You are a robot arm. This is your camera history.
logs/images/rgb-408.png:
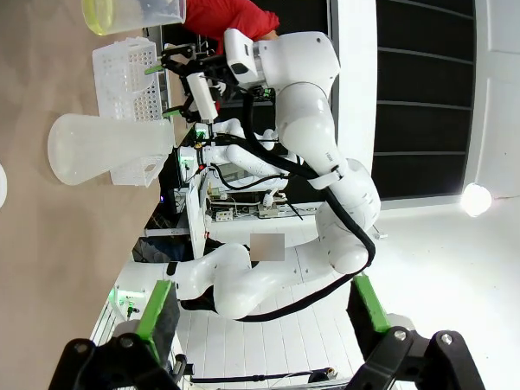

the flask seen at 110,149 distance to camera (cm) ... 38
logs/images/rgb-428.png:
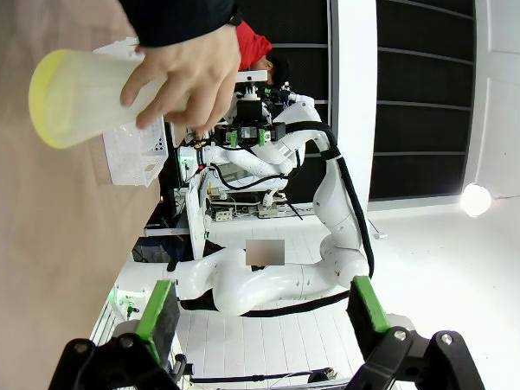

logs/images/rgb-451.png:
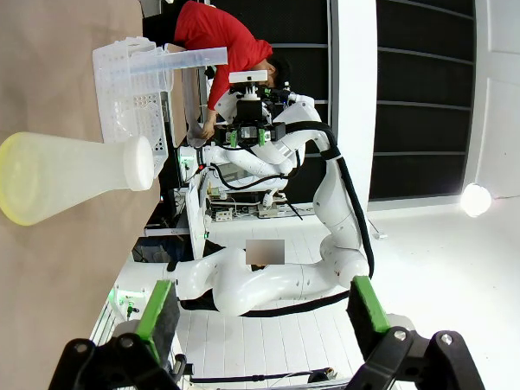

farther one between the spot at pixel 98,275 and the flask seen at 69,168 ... spot at pixel 98,275
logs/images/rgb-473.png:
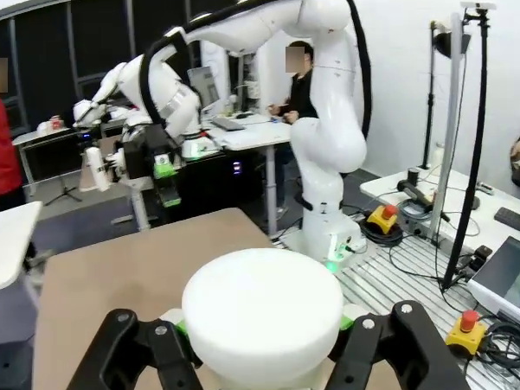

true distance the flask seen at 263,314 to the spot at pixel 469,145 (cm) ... 270
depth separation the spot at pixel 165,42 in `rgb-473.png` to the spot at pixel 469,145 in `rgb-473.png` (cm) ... 160
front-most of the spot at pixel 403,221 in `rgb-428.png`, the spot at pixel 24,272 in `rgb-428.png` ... spot at pixel 24,272 in `rgb-428.png`
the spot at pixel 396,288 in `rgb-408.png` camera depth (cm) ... 330
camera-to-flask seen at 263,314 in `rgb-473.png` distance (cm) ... 9
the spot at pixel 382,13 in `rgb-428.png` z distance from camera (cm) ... 377
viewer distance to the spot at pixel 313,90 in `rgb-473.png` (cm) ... 74
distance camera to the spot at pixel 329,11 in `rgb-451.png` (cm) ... 398
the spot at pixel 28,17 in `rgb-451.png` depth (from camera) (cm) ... 27
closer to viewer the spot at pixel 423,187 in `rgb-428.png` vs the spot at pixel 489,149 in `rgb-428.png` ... spot at pixel 489,149 in `rgb-428.png`
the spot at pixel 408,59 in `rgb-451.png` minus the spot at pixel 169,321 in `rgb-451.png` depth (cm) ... 396
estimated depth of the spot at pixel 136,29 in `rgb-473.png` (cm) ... 385
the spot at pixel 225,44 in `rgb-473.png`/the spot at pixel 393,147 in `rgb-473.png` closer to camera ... spot at pixel 225,44 in `rgb-473.png`
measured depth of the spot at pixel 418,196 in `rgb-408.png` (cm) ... 507
